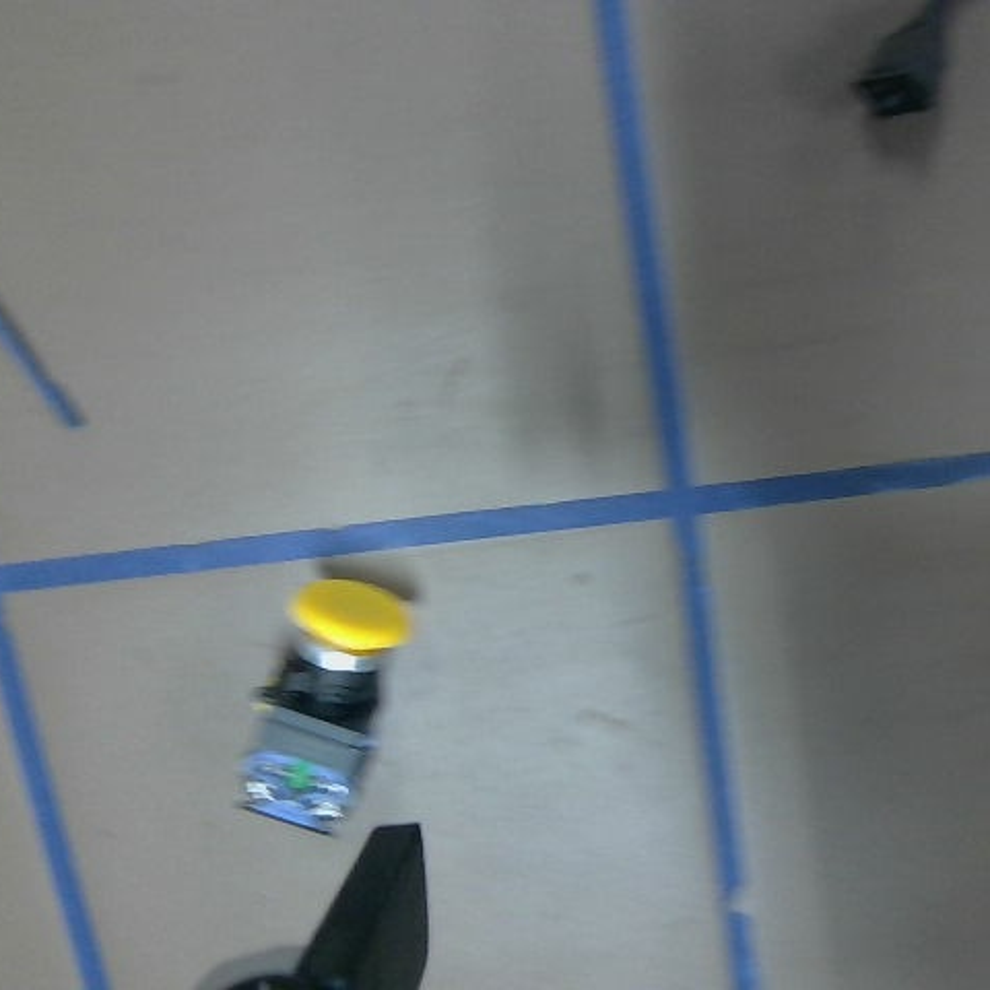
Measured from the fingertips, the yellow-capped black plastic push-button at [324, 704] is 8 inches away.
